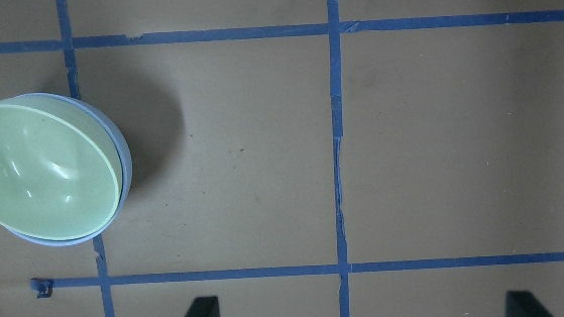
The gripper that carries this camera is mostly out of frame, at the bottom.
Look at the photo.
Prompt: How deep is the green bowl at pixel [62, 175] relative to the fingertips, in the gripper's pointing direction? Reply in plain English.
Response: The forward distance from the fingertips along the approach axis to the green bowl at pixel [62, 175] is 27.0 cm.

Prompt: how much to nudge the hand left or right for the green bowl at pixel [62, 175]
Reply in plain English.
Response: The arm's lateral step to align the jaws with the green bowl at pixel [62, 175] is 25.4 cm left.

